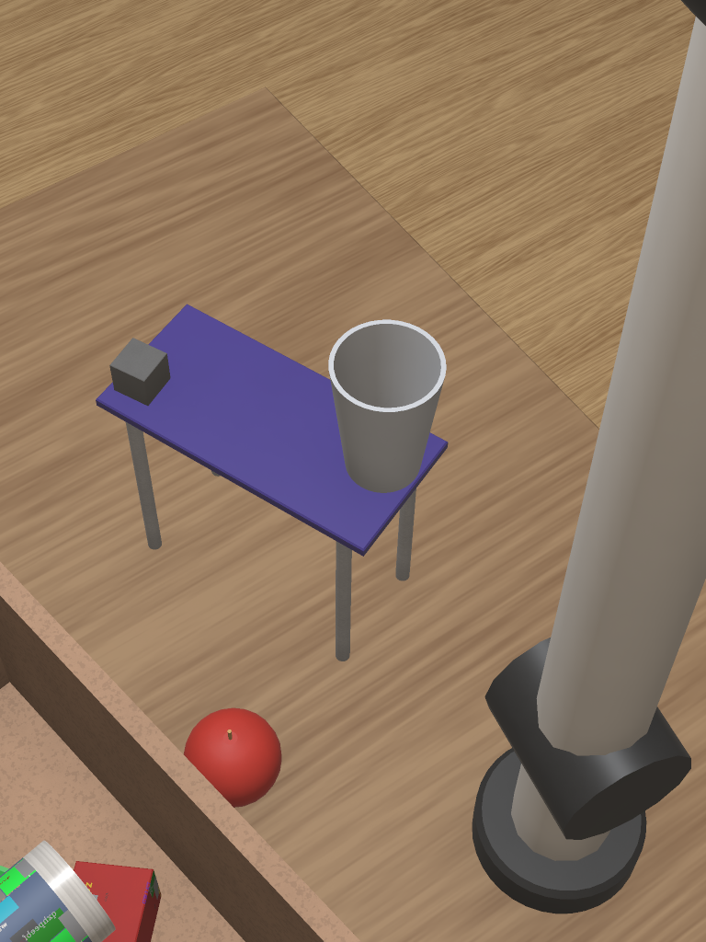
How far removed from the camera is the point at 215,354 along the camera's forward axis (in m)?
1.023

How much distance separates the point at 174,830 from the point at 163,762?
93 millimetres

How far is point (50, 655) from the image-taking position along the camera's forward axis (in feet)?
2.984

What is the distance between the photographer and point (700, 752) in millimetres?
1050

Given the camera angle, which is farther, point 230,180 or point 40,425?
point 230,180

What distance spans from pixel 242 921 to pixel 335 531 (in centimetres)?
24.3

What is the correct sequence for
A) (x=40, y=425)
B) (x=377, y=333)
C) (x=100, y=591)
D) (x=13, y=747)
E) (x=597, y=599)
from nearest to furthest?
(x=597, y=599)
(x=377, y=333)
(x=13, y=747)
(x=100, y=591)
(x=40, y=425)

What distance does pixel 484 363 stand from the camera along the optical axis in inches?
48.82

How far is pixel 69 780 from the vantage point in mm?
1030

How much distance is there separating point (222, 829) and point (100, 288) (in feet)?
1.898

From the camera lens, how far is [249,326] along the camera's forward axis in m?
1.260

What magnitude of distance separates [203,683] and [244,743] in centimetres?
9.9

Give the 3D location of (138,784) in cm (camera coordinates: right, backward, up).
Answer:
(-13.0, -93.5, -18.9)

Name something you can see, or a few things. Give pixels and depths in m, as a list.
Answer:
- cube [140, 372]: 0.981 m

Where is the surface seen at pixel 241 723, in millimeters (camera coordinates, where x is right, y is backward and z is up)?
(-72, -996, -162)

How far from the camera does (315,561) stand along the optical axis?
1133 millimetres

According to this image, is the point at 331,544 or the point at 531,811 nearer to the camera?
the point at 531,811

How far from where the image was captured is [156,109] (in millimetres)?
2606
